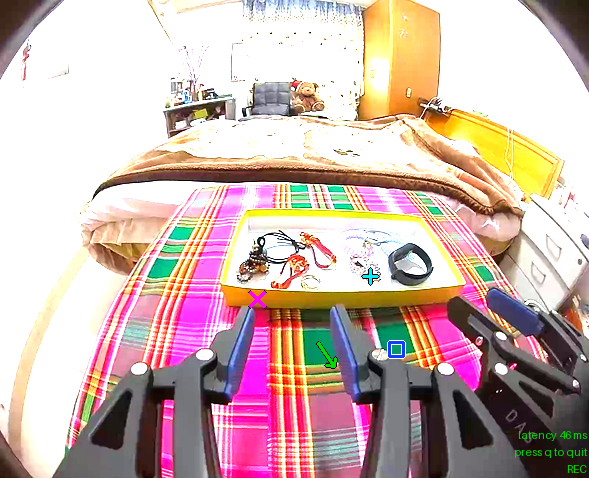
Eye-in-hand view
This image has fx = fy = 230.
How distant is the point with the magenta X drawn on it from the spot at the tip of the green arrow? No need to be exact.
Approx. 10 cm.
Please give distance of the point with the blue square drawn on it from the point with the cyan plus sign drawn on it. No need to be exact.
Approx. 10 cm.
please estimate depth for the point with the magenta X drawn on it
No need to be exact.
Approx. 22 cm.
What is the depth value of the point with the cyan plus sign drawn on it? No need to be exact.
Approx. 26 cm.
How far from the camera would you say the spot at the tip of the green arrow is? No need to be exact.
Approx. 18 cm.
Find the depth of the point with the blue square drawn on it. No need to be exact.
Approx. 19 cm.
